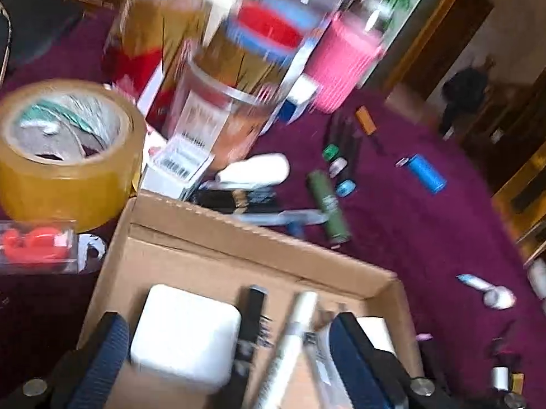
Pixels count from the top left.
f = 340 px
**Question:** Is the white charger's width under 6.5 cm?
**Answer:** Yes.

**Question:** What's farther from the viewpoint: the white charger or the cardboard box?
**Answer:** The cardboard box is more distant.

